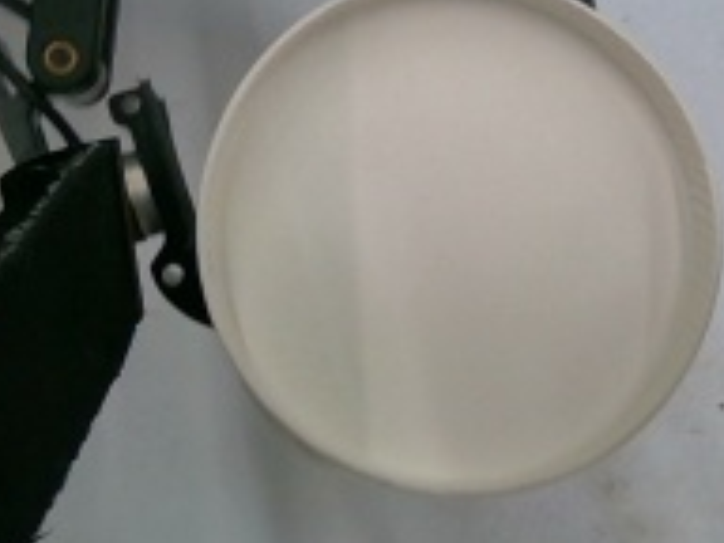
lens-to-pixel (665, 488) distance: 20 centimeters
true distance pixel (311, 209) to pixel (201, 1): 22 centimeters
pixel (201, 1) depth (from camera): 29 centimeters
